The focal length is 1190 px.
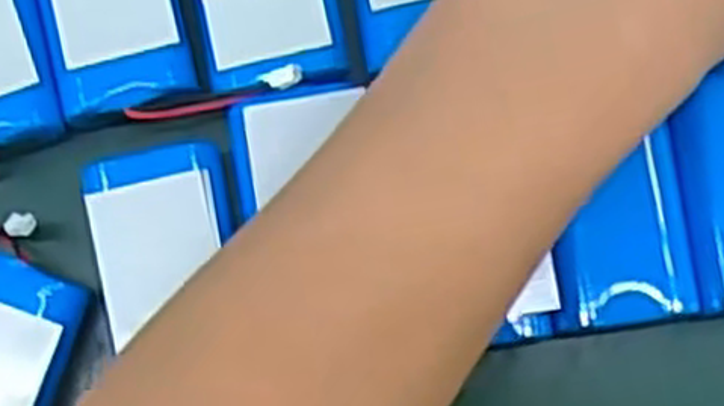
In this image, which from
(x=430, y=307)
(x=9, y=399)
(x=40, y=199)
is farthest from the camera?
(x=40, y=199)

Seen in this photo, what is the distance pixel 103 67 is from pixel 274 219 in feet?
0.270

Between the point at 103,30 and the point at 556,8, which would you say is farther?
the point at 103,30

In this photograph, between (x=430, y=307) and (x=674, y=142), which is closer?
(x=430, y=307)

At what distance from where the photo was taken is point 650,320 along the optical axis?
0.987 feet

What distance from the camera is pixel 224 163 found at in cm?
31.2

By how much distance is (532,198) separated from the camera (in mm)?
239

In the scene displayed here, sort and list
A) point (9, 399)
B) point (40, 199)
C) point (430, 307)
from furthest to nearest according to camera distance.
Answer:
point (40, 199), point (9, 399), point (430, 307)

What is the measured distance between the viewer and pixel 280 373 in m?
0.241

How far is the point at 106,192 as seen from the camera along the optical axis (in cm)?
30.2

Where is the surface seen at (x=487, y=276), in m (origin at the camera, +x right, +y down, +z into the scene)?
(0.025, 0.015, 0.242)

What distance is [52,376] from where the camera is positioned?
293mm

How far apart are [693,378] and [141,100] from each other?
15.8cm

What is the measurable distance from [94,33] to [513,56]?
0.391ft

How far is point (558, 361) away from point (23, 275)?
0.139 m

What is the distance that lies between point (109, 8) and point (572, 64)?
0.413ft

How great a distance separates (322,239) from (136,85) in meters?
0.087

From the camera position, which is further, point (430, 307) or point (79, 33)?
point (79, 33)

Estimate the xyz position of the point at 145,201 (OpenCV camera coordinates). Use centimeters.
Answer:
(-5.5, 0.0, 30.0)

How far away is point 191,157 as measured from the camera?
1.005ft

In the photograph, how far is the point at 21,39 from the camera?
0.306 m

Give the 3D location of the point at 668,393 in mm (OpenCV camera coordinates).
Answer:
(78, 49, 310)

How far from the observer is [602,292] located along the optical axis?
30.1 cm
